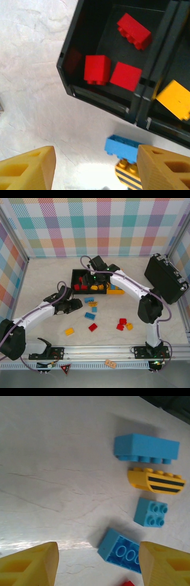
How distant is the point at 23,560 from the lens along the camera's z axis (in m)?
0.070

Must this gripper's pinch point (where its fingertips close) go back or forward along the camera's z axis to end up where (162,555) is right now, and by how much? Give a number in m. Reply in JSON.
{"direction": "back", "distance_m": 0.022}

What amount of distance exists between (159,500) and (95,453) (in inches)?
4.52

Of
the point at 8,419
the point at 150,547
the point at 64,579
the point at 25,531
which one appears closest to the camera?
the point at 150,547

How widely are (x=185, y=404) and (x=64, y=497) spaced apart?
0.148 metres

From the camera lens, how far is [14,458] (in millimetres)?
129

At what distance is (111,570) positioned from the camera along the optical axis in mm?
196

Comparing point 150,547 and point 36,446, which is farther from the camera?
point 36,446

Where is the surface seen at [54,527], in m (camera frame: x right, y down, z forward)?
(-0.040, 0.037, 0.154)

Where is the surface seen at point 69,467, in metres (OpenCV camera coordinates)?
(-0.025, -0.023, 0.149)

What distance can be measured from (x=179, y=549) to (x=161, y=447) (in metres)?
0.185

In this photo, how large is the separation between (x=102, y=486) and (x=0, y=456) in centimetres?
9.8

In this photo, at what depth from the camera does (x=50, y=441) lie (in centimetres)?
13.8

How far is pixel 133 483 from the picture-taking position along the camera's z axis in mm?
182

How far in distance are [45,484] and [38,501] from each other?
17 millimetres

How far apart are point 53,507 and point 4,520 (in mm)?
42

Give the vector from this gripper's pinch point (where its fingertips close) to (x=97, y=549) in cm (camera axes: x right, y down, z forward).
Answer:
(0.1, 3.3, 8.8)

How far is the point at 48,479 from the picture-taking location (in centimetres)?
14.3

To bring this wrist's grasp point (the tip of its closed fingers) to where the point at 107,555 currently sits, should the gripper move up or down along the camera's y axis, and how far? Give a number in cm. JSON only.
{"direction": "down", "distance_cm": 3.0}

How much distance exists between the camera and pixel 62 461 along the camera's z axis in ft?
0.478

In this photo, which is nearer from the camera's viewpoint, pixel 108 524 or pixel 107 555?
pixel 107 555

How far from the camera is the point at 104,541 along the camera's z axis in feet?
0.572

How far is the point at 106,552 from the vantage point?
162 mm

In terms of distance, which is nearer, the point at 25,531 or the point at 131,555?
the point at 25,531

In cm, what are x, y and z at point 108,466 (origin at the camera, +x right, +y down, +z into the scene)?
(1.4, -2.7, 16.7)

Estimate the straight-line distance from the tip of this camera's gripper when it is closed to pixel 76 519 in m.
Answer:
0.073

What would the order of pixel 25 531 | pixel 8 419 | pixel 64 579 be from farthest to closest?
pixel 64 579 > pixel 25 531 > pixel 8 419
